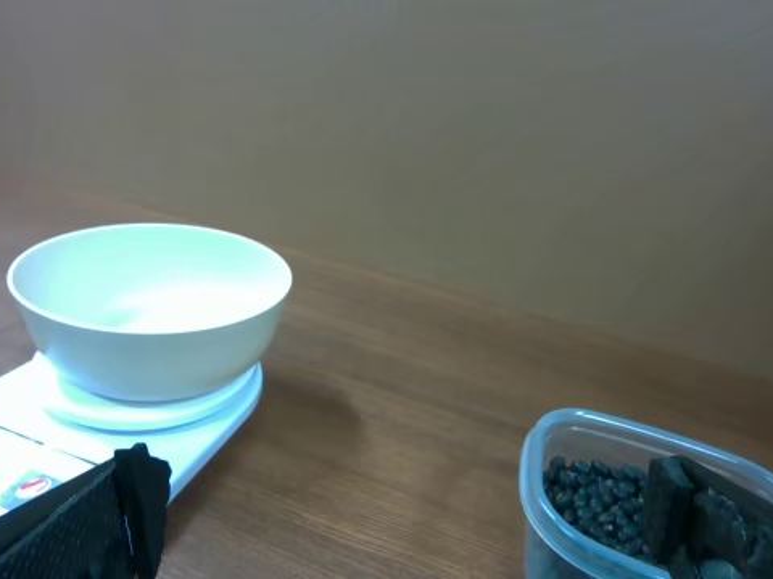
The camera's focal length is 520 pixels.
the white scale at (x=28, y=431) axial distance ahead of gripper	0.17 metres.
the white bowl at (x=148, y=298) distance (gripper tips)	0.37 metres.
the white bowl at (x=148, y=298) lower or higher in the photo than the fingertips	Higher.
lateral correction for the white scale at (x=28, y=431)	Left.
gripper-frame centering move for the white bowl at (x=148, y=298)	Left: 0.20 metres, down: 0.10 metres.
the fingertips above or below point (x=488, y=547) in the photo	Above.
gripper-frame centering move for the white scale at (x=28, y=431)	Left: 0.22 metres, down: 0.13 metres.
